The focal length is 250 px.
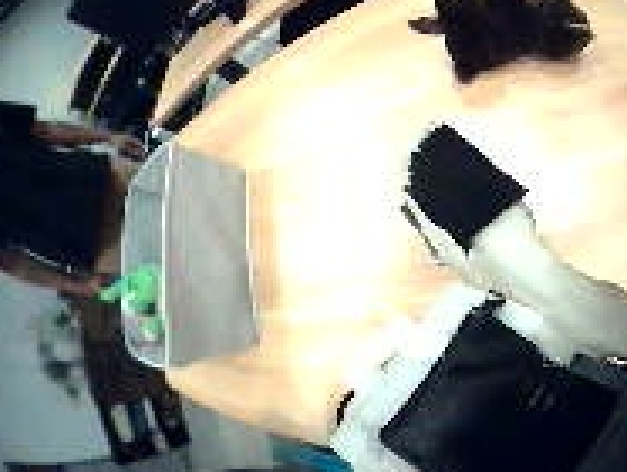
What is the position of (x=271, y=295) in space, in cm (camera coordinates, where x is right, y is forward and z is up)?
(-6.9, 41.2, -9.6)

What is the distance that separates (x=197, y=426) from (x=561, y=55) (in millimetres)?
3041

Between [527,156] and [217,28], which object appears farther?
[217,28]

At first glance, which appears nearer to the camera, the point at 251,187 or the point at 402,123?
the point at 402,123

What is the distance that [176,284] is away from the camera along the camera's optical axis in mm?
326

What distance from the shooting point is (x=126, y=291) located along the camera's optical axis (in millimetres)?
437

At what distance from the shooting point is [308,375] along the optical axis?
0.354 meters

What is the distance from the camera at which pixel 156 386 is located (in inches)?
77.73

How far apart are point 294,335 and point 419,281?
20.5 centimetres

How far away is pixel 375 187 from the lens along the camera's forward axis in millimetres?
320

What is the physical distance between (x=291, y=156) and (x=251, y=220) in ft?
0.448

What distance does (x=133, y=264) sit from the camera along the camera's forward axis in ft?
1.541

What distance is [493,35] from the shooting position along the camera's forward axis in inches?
7.05

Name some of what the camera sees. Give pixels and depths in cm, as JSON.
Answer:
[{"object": "grey container", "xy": [193, 257], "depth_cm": 35.7}]

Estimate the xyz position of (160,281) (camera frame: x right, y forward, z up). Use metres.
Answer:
(-0.281, 0.433, -0.085)

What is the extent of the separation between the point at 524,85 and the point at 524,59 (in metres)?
0.046

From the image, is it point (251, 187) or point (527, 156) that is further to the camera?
point (251, 187)

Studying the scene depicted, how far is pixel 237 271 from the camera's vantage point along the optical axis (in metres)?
0.416
